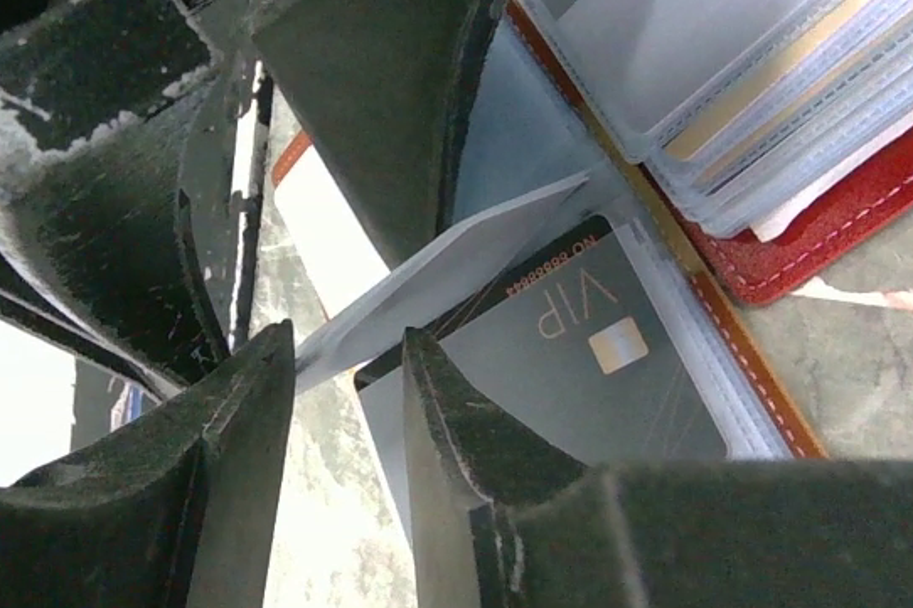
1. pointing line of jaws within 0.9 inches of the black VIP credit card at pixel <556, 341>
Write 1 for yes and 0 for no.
0
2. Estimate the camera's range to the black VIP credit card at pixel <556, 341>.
~6 inches.
